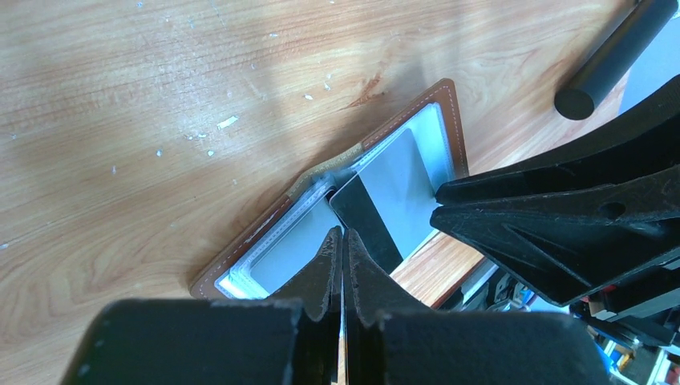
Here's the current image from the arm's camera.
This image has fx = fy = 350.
**Question:** Depth comparison between the surface at (588,23) and the surface at (181,164): which is farther?
**Answer:** The surface at (588,23), it's more distant.

**Question:** Measure the surface at (467,38) to the surface at (335,35), straight line.
**Answer:** It comes to 0.105 meters.

**Question:** What's the range from the camera to the surface at (467,38)?
**Answer:** 0.213 meters from the camera.

